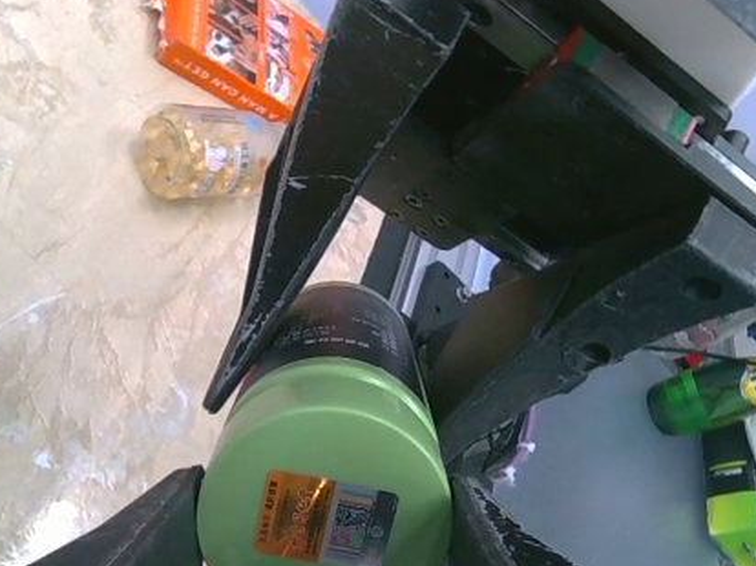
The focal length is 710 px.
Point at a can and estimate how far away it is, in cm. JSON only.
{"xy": [325, 504], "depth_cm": 13.5}
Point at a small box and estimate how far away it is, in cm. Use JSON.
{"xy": [232, 39], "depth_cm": 46.5}
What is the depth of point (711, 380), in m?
0.759
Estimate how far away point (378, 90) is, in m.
0.134
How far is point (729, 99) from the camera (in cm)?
13.3
